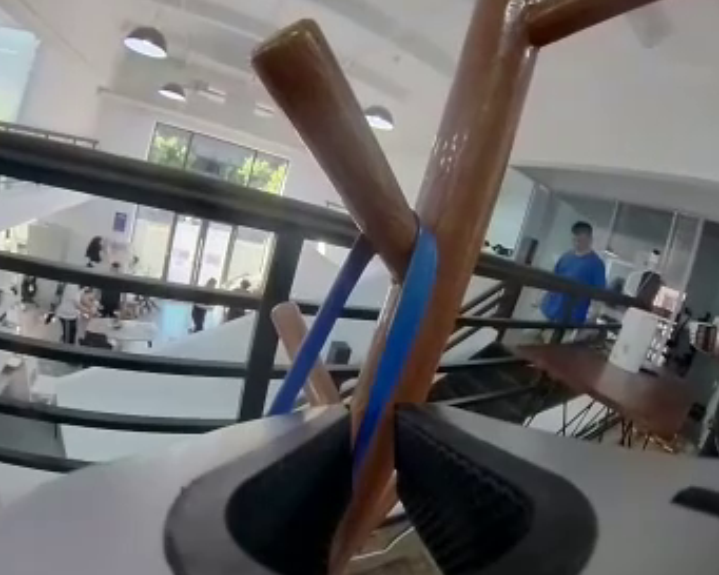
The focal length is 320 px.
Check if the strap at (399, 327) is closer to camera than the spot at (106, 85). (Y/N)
Y
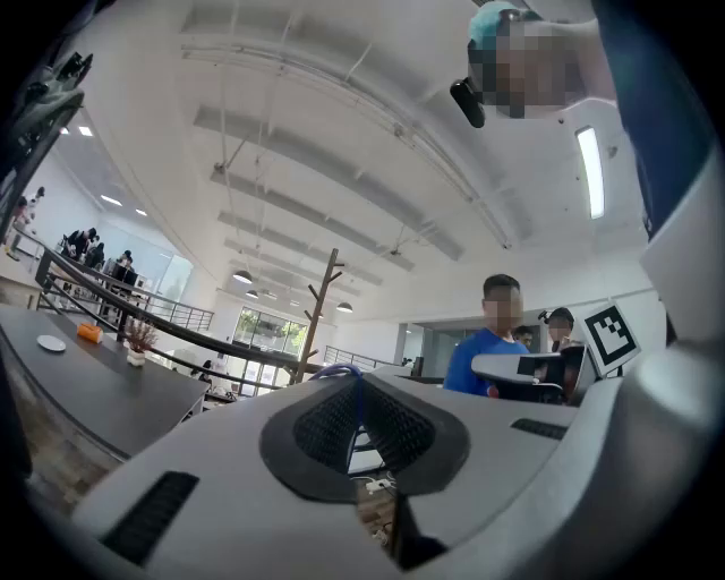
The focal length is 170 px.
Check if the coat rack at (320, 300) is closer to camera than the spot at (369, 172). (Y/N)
Y
